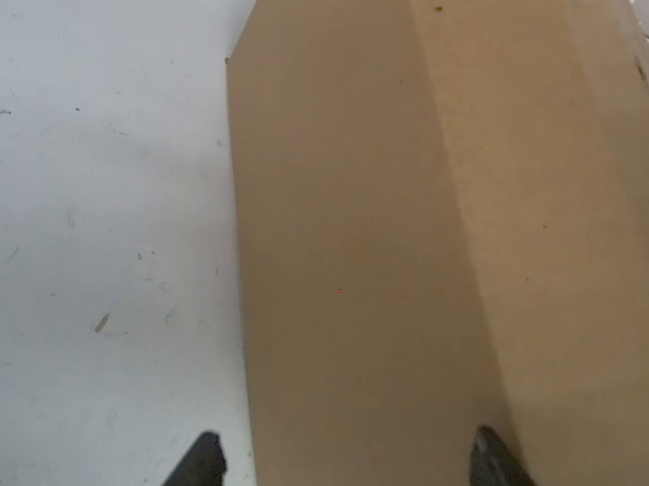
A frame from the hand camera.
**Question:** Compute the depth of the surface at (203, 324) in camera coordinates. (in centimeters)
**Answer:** 24 cm

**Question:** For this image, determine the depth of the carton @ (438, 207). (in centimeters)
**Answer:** 11 cm

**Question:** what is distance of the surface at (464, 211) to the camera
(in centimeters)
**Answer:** 11 cm

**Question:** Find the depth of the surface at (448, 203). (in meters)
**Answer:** 0.11 m

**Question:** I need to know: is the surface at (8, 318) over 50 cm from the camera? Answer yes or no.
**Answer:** no

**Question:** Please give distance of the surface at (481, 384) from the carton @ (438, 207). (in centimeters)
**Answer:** 4 cm

